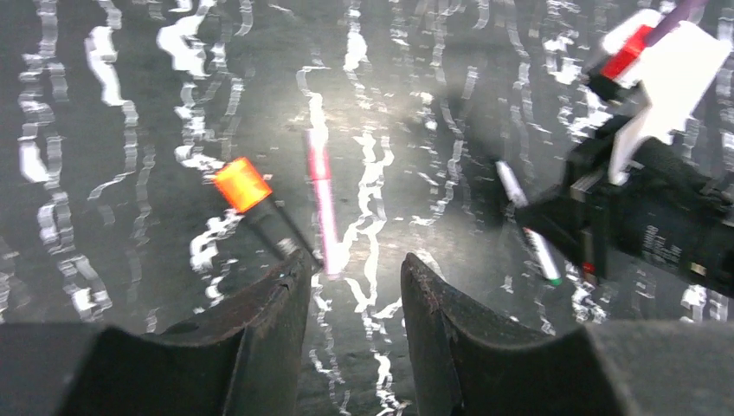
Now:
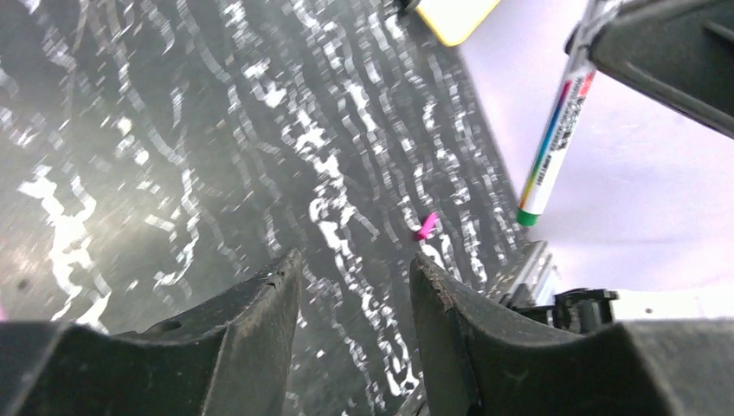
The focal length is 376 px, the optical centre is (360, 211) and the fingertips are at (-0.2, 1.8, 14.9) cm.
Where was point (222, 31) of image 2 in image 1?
[536, 2]
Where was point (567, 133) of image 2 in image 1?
out of view
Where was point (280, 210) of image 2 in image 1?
[527, 190]
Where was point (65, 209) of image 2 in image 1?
[375, 158]
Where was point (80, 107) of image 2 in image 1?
[402, 81]
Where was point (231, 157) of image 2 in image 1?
[501, 133]
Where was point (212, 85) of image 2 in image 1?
[508, 62]
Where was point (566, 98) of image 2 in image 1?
out of view
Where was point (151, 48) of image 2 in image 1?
[466, 26]
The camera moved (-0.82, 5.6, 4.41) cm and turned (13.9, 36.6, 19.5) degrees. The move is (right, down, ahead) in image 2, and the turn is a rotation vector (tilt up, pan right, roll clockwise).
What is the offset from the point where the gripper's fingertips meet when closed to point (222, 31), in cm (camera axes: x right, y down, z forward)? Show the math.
Same point in image 1: (536, 2)
Lens distortion: small
Without the rotation = (536, 2) rotated by (-13.9, -36.6, -19.5) degrees = (227, 113)
Disparity in y = 113 − 31 = 82 px
Pixels from centre = 113 − 211 = -98 px
Depth = (focal length × move down − pixels from centre × move ahead) ÷ disparity = (376 × 5.6 − (-98) × 4.41) ÷ 82 = (2105.6 − (-432.18)) ÷ 82 = 2537.78 ÷ 82 = 30.9 cm
Right of the camera ≈ -11.5 cm
Down from the camera ≈ -15.0 cm
From the fingertips = (right, down, depth) − fingertips = (-11.5, -15.0, 30.9) − (-0.2, 1.8, 14.9) = (-11.3, -16.8, 16.0) cm
Would the fingertips close on that exact spot? no
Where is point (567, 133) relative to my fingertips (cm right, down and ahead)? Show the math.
Same point in image 1: out of view, so can't triangulate
Estimated depth ≈ 14.0 cm
Right of the camera = (x − centre x) × depth ÷ focal length = (567 − 360) × 14.0 ÷ 376 = 7.7 cm
Down from the camera = (y − centre y) × depth ÷ focal length = (133 − 211) × 14.0 ÷ 376 = -2.9 cm
From the fingertips = (right, down, depth) − fingertips = (7.7, -2.9, 14.0) − (-0.2, 1.8, 14.9) = (7.9, -4.7, -0.9) cm
Would the fingertips close on that exact spot? no
